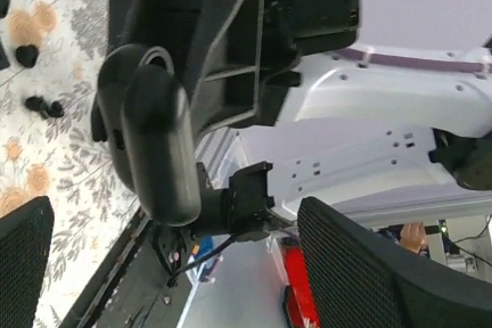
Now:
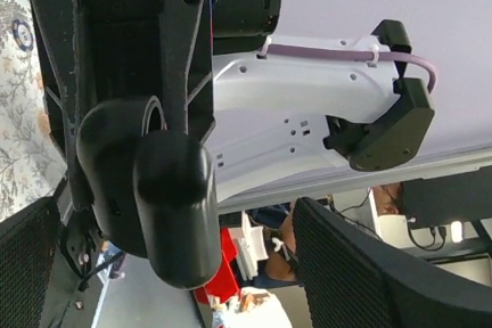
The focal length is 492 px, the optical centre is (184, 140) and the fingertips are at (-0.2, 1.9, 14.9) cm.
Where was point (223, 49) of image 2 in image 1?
[306, 50]
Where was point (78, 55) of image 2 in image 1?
[129, 24]
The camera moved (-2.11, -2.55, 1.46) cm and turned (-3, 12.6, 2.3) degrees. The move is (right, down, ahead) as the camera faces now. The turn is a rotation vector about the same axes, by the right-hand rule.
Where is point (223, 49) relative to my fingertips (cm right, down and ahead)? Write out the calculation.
In image 1: (306, 50)
Lens distortion: small
Corrected for the turn = (306, 50) rotated by (3, -12.6, -2.3) degrees = (192, 23)
Shift in x = 192 - 223 = -31 px
Pixels from centre = 192 - 184 = 8 px
Depth = (focal length * move right - pixels from centre * move ahead) / shift = (492 * (-2.11) - 8 * 1.46) / (-31) = (-1038.12 - 11.68) / (-31) = -1049.8 / (-31) = 33.9 cm
Right of the camera = (x - centre x) * depth / focal length = (223 - 184) * 33.9 / 492 = 2.7 cm
Down from the camera = (y - centre y) * depth / focal length = (49 - 140) * 33.9 / 492 = -6.3 cm
From the fingertips = (right, down, depth) - fingertips = (2.7, -6.3, 33.9) - (-0.2, 1.9, 14.9) = (2.9, -8.2, 19.0) cm
Would closing now pinch that exact spot? no
